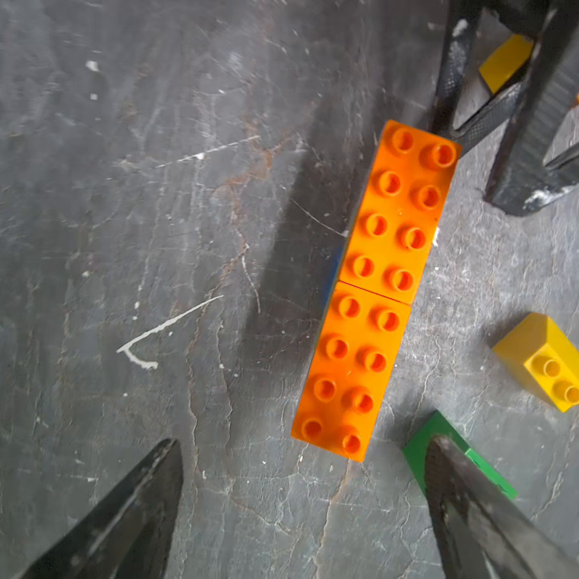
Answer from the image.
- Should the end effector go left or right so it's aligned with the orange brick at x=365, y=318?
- Right, no doubt.
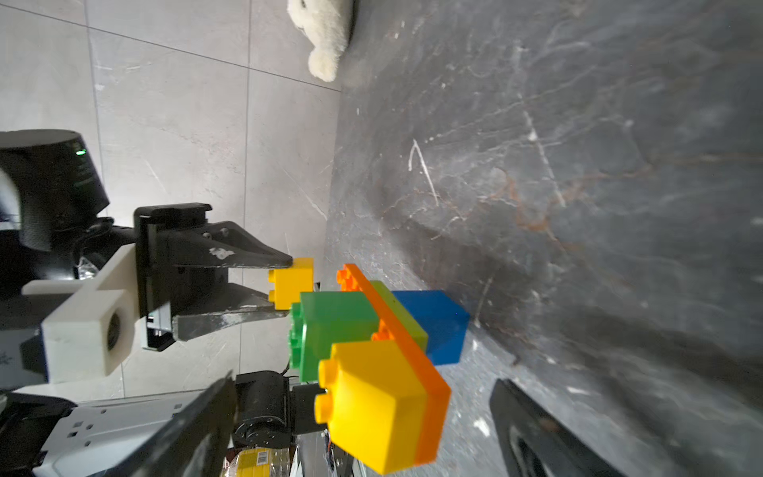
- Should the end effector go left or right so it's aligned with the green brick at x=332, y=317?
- Left, no doubt.
